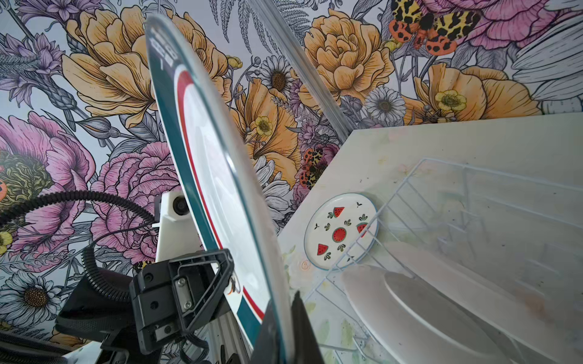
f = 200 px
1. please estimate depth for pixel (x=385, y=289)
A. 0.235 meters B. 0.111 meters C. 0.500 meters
A
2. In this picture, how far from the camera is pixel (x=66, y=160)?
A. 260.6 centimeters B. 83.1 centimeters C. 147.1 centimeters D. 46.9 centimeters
D
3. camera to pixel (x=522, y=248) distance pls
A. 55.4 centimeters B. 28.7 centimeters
B
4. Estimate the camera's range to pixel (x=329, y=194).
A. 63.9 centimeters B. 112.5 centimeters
A
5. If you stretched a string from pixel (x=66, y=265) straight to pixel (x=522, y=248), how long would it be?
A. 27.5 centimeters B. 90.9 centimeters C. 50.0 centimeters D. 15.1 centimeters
B
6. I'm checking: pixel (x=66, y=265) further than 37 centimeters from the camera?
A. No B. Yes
B
